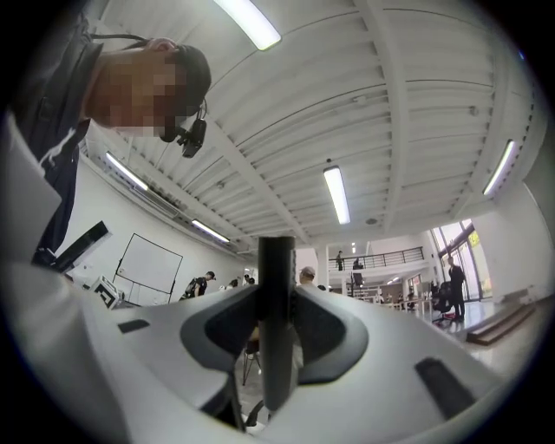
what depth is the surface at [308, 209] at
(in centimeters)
That's 245.1 cm.
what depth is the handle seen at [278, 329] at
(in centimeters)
That's 8.9 cm.
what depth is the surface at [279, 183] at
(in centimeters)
That's 198.3 cm.
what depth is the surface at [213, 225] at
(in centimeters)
That's 353.3 cm.
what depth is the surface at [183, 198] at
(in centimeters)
That's 236.1 cm.
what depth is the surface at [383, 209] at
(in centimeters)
That's 207.6 cm.
